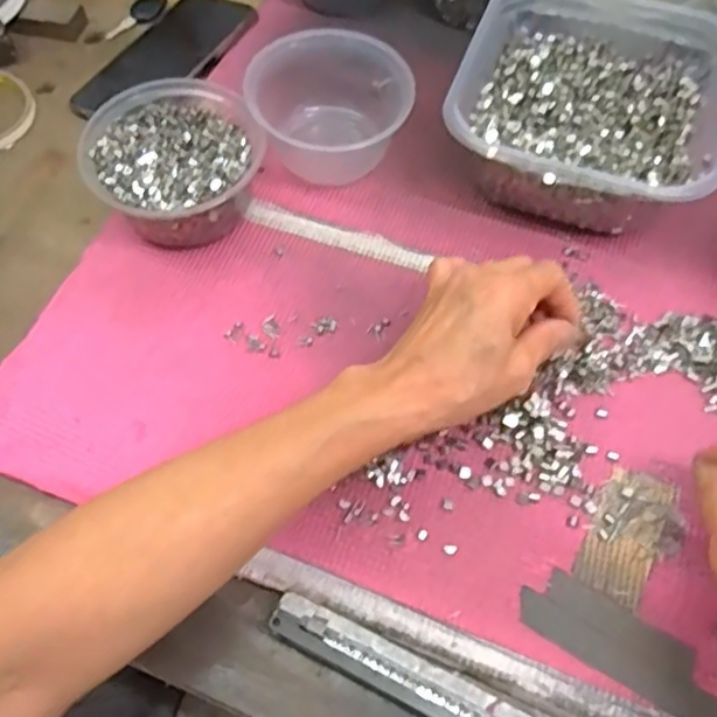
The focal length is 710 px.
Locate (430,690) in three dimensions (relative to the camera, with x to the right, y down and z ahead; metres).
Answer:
(0.034, 0.159, 0.339)

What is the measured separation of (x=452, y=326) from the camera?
364mm

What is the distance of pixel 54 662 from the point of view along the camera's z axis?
285mm

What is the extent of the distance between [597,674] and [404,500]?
0.428ft

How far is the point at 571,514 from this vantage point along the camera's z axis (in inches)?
15.56

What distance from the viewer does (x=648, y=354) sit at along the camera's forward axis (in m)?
0.443

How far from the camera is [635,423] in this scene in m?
0.424

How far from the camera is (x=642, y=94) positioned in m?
0.511

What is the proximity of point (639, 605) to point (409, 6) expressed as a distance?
19.85 inches

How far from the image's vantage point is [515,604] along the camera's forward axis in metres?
0.374

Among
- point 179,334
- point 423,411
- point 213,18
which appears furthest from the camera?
point 213,18

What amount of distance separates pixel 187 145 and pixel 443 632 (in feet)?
1.150

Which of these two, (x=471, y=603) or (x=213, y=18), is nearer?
(x=471, y=603)

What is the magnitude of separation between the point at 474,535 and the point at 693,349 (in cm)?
18.3

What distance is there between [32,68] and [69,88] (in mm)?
44

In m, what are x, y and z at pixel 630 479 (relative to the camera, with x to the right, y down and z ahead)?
(0.155, 0.069, 0.404)

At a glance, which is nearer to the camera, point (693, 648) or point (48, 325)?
point (693, 648)

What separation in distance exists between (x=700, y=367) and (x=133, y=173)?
37.0cm

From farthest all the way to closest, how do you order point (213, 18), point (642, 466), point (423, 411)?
1. point (213, 18)
2. point (642, 466)
3. point (423, 411)

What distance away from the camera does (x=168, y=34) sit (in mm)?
621

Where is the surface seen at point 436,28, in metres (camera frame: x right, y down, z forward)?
(0.067, -0.285, 0.613)

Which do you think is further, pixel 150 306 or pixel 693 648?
pixel 150 306

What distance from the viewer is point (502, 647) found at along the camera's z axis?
364 millimetres
